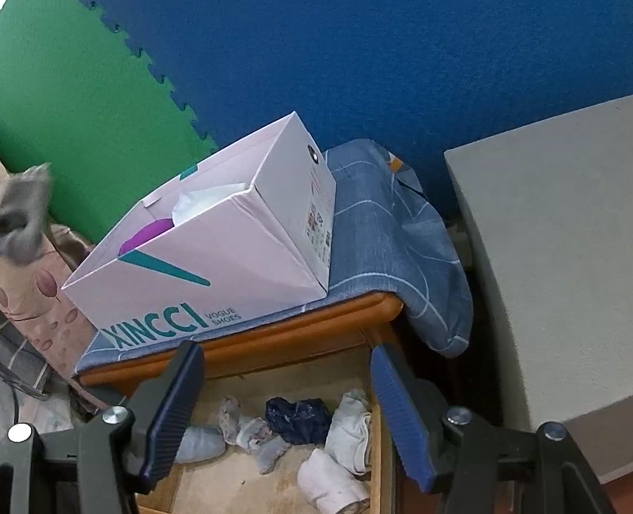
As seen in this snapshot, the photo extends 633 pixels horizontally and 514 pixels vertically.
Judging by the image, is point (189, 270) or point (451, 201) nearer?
point (189, 270)

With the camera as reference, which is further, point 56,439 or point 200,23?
point 200,23

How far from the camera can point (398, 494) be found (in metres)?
0.31

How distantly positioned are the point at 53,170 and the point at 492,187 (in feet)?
3.25

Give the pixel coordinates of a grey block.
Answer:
(603, 270)

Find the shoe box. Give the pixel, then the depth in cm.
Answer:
(225, 259), 27.2 cm

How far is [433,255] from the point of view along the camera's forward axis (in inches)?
16.85

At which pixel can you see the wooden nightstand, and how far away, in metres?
(293, 338), 0.296 metres

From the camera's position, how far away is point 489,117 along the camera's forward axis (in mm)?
526

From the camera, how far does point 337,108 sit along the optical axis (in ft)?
1.86

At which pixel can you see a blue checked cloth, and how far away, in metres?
[394, 247], 0.318 metres

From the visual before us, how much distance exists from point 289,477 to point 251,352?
0.22m

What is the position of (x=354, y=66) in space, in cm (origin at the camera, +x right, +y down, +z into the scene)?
(6.8, -31.5, 51.5)

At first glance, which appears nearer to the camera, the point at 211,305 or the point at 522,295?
the point at 522,295

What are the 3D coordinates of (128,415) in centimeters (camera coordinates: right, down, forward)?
(-4.8, 4.2, 7.3)

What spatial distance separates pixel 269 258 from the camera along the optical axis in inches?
10.60

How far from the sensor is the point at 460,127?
1.810 ft

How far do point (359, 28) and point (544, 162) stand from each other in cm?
34.9

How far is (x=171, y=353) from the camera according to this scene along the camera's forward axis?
1.124 feet

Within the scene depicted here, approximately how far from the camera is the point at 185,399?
9.4 centimetres

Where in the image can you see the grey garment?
(34, 194)

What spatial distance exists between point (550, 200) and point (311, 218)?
24.4 cm
